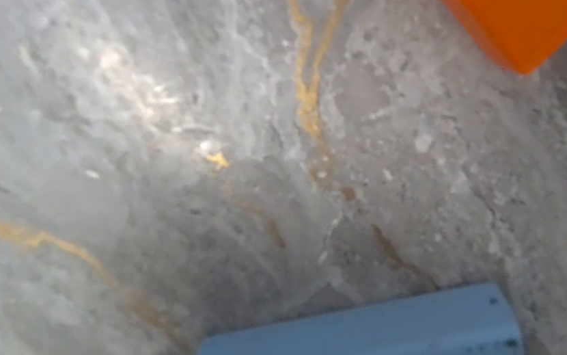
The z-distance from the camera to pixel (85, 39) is 82 millimeters.
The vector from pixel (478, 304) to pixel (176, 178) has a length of 60 millimeters.
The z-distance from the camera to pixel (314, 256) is 91 millimeters.
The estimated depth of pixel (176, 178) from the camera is 89 millimeters.
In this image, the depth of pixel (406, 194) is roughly 84 millimeters.
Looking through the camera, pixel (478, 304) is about 84 millimeters away.
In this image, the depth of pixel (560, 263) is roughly 86 millimeters.
